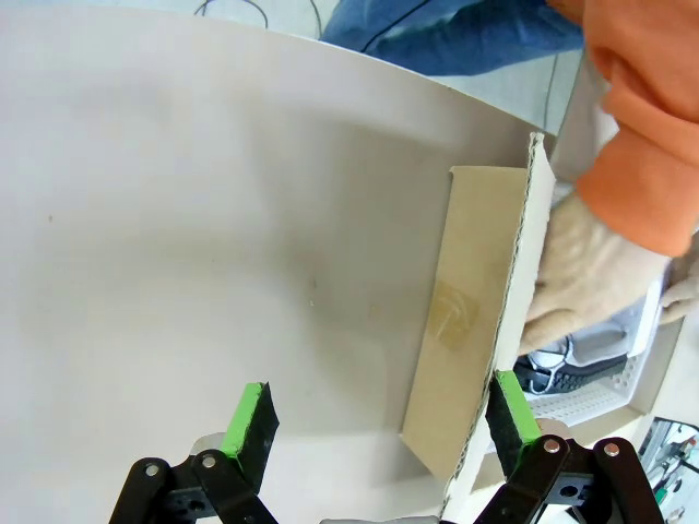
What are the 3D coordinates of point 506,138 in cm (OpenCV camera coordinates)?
(14.2, -11.8, 32.7)

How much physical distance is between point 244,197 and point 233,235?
0.03 metres

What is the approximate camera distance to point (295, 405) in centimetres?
30.4

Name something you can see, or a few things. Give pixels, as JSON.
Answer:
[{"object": "basket", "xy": [590, 366]}]

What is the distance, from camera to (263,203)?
0.857ft

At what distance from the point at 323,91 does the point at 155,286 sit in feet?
0.58

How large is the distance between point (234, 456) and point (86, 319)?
0.644 ft

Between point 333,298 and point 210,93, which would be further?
point 333,298

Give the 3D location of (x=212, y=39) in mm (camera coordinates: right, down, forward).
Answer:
(-91, -151, 221)

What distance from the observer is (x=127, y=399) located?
0.25m

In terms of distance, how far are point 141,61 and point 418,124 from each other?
0.682 feet

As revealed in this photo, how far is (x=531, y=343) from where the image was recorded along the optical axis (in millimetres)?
239

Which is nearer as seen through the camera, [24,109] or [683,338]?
[24,109]

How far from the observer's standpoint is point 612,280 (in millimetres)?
204

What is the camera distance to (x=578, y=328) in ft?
0.76

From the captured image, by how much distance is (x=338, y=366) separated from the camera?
31.1 centimetres

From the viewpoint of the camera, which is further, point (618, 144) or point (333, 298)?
point (333, 298)

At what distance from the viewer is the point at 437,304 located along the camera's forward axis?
1.046ft
